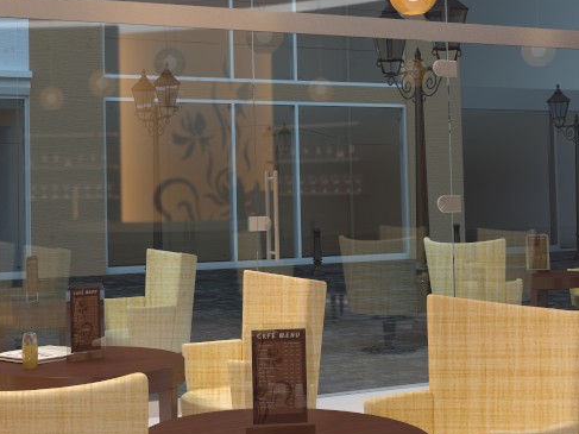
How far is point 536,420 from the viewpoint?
3.78 meters

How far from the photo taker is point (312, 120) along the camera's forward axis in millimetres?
7308

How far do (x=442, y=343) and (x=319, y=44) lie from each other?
3.79m

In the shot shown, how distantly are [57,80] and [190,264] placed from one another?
57.9 inches

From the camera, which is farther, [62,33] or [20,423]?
[62,33]

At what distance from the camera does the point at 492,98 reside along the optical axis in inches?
320

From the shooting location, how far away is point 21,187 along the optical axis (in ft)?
20.5

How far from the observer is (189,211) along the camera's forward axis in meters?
6.84

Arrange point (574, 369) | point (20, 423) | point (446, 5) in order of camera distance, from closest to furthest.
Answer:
point (20, 423)
point (574, 369)
point (446, 5)

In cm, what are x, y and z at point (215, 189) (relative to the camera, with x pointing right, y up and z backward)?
(-49, 18, -693)

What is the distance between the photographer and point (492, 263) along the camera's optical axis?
26.6ft

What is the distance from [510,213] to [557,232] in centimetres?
48

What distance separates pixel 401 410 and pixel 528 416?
0.43m

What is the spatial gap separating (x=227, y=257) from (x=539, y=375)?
345 centimetres

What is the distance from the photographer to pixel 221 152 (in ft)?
22.8

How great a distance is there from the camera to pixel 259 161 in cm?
710

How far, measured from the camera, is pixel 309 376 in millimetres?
3199

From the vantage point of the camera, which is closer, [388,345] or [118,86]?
[118,86]

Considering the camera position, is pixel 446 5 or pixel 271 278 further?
pixel 446 5

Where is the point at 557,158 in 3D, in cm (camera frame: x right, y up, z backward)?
(207, 46, -845)

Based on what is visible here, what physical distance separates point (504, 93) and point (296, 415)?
17.9ft

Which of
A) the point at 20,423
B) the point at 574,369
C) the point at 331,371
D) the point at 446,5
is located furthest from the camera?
the point at 446,5

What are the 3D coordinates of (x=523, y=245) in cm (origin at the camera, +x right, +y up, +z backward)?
(177, -21, -828)
